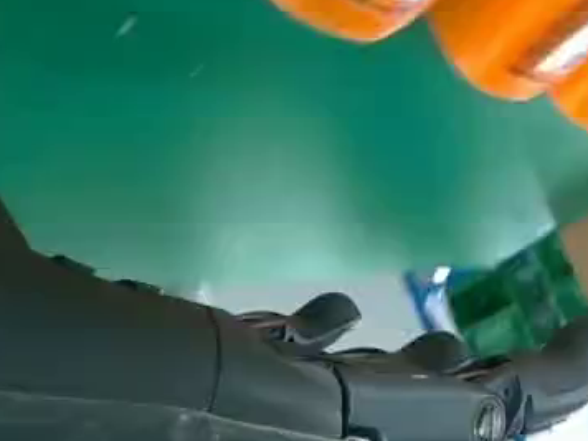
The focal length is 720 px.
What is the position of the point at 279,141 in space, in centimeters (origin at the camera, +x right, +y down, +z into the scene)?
(-0.8, -5.5, 50.5)

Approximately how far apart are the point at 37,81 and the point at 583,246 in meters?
0.789

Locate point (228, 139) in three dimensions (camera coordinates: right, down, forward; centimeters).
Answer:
(-4.0, -5.4, 48.4)

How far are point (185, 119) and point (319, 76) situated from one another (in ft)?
0.275

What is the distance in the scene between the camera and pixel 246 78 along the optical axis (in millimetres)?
424

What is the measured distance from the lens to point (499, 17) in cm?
32.1

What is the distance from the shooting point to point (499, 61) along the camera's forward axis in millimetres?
337

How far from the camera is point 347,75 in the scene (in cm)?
44.8

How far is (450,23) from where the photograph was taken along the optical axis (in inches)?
13.37

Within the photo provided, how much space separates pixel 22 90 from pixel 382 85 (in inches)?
8.32

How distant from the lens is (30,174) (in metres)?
0.458

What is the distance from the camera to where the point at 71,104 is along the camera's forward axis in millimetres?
404

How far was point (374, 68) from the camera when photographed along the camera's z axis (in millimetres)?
447

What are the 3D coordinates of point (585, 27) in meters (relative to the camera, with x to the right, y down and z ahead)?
(0.138, -0.093, 0.318)

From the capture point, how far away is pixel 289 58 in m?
0.415
